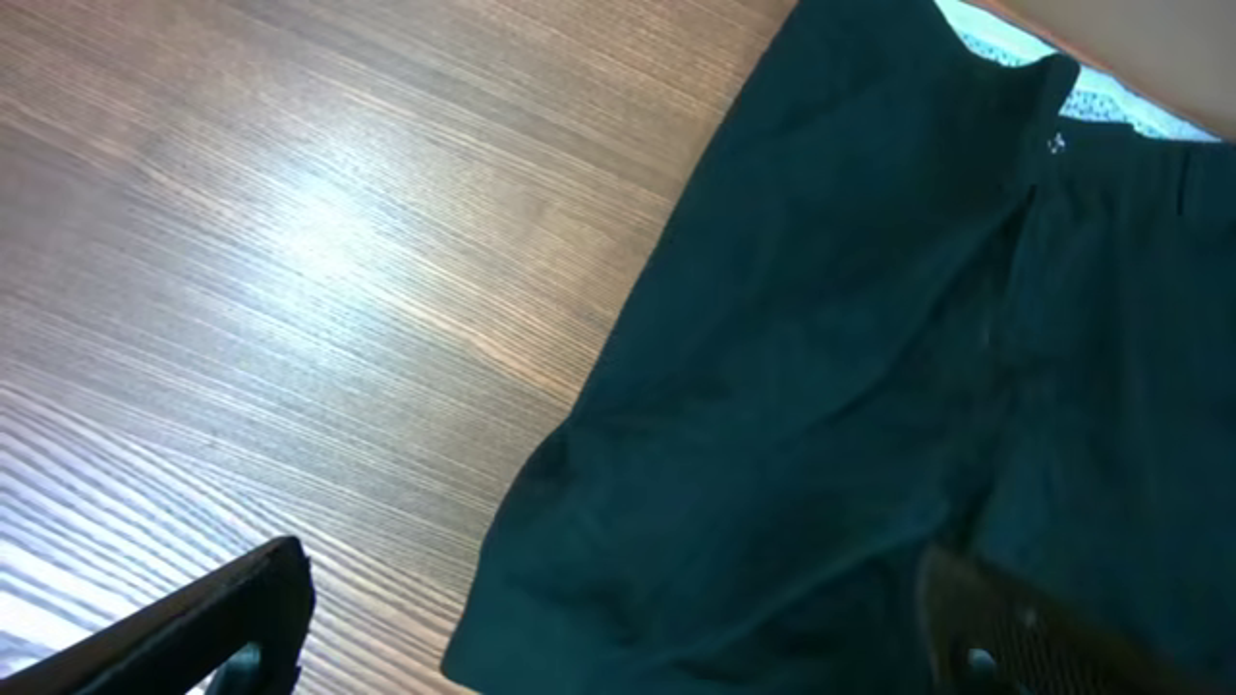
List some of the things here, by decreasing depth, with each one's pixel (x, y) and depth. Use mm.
white patterned cloth: [1095, 97], 422 mm
dark green trousers: [898, 302], 380 mm

